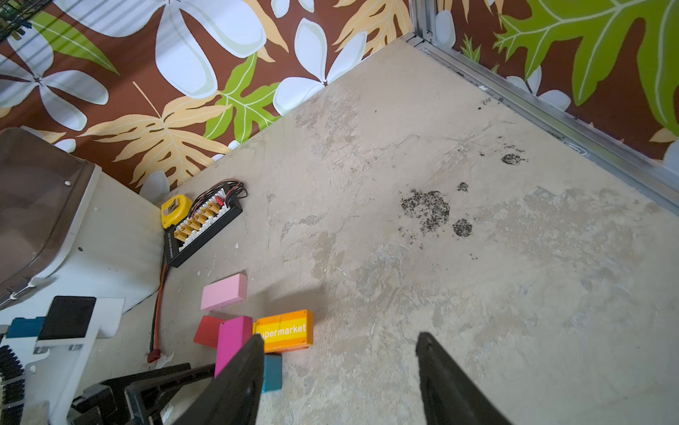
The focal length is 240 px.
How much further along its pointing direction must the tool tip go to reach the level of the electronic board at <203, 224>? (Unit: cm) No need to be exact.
28cm.
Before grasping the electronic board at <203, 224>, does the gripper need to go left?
Yes.
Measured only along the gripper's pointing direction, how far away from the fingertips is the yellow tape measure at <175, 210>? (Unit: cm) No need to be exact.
33cm.
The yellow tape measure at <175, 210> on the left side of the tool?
Yes.
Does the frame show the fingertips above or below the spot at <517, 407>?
Above.
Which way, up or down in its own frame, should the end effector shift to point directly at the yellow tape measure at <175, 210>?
Down.
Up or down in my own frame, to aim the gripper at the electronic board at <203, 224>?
Down.
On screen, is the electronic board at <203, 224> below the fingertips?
No.
